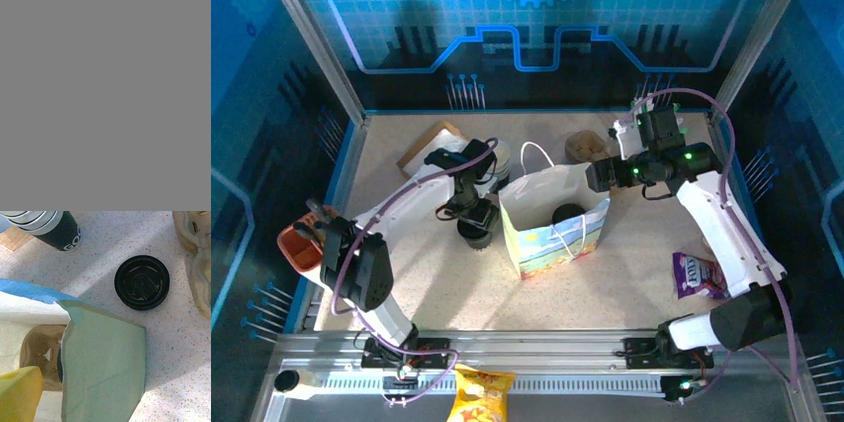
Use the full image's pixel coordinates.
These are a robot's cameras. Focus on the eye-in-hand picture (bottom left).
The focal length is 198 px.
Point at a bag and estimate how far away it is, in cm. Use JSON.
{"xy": [103, 367], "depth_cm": 13.6}
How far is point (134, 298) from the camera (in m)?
0.34
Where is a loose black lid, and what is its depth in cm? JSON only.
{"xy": [142, 282], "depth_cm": 33.7}
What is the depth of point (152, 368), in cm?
32.9
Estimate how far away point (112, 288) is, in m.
0.37
